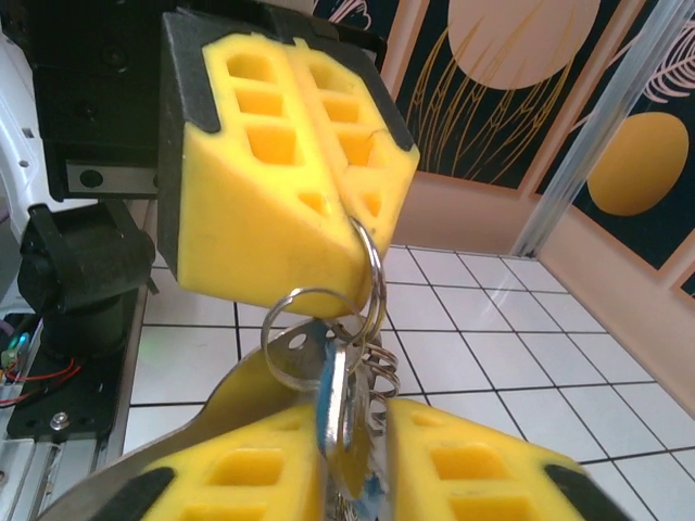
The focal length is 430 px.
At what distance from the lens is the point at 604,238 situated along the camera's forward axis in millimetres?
775

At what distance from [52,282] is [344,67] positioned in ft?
0.969

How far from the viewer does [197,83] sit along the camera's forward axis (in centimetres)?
7.9

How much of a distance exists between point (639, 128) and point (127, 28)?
0.851 meters

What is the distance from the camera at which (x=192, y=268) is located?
8.1 cm

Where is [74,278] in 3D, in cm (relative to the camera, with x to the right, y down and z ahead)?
(-19.6, 1.0, 30.6)

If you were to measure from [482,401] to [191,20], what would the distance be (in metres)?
0.496

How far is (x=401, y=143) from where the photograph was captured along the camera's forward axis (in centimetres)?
9.6

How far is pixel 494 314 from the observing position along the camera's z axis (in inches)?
25.68

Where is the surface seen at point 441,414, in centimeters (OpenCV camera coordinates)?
(1.8, 2.8, 8.1)

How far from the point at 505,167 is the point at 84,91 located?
79.0cm

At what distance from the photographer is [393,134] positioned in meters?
0.097

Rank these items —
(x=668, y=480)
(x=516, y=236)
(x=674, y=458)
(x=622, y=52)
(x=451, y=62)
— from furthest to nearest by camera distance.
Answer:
(x=516, y=236)
(x=622, y=52)
(x=451, y=62)
(x=674, y=458)
(x=668, y=480)

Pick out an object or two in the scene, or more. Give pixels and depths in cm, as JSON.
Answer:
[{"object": "keys", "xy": [331, 402], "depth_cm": 7.6}]

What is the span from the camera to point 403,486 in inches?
2.51

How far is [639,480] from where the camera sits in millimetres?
465

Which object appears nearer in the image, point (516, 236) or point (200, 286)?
point (200, 286)

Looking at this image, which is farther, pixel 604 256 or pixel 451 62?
pixel 604 256
